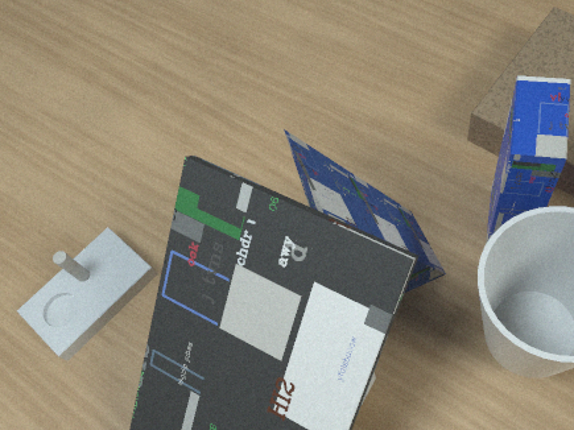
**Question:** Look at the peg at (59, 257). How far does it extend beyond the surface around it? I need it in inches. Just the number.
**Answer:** 1.2

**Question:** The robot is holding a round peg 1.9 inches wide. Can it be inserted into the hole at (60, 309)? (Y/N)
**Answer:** N

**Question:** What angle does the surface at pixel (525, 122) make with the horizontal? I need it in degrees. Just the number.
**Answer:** 0

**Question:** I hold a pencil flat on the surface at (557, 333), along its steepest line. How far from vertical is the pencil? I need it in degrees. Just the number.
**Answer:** 90

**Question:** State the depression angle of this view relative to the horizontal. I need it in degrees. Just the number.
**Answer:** 59

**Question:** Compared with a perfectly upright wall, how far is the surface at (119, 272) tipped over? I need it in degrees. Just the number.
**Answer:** 90

